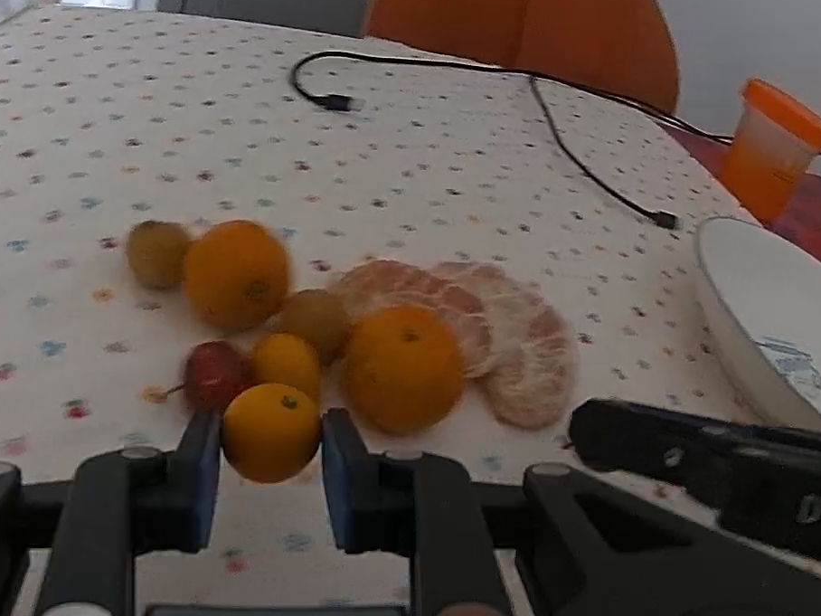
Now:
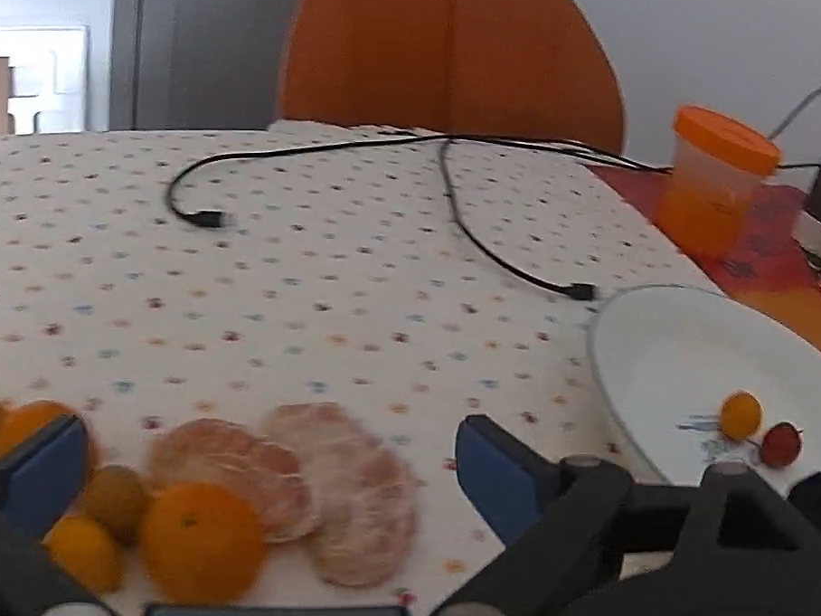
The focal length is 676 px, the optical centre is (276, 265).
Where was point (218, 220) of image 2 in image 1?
[346, 104]
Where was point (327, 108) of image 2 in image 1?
[414, 31]
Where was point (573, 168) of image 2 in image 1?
[643, 120]
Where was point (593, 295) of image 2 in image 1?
[675, 225]
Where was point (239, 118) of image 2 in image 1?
hidden
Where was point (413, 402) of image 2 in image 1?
[544, 282]
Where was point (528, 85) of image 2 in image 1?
[593, 43]
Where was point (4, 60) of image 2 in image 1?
out of view
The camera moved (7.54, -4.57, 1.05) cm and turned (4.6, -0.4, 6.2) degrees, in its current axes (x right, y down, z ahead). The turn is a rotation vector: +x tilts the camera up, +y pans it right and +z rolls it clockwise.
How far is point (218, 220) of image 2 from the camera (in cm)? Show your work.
In image 1: (346, 104)
Lens distortion: small
With the camera's turn undone = (346, 104) rotated by (-4.6, 0.4, -6.2) degrees = (335, 153)
Parallax in x = 335 - 218 = 117 px
Pixels from centre = 335 - 276 = 59 px
Depth = (focal length * move right - pixels from centre * move ahead) / parallax = (676 * 7.54 - 59 * 1.05) / 117 = (5097.04 - 61.95) / 117 = 5035.09 / 117 = 43.0 cm
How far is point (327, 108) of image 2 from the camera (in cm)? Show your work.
In image 1: (414, 31)
Lens distortion: too large to triangulate
Depth ~ 72.5 cm
